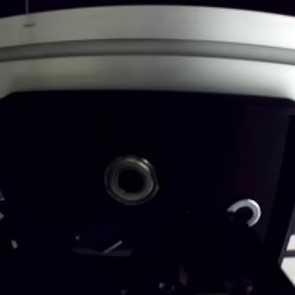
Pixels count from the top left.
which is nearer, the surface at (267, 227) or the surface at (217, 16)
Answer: the surface at (217, 16)
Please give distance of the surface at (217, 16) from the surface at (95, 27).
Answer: about 6.9 cm
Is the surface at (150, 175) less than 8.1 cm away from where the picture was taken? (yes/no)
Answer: no
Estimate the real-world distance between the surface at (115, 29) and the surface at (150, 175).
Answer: about 8.7 cm
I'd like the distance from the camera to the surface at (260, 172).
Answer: about 17.8 cm
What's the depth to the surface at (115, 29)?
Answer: about 16.0 cm
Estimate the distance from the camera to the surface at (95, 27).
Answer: about 16.0 cm
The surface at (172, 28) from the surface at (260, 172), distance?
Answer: about 10.2 cm
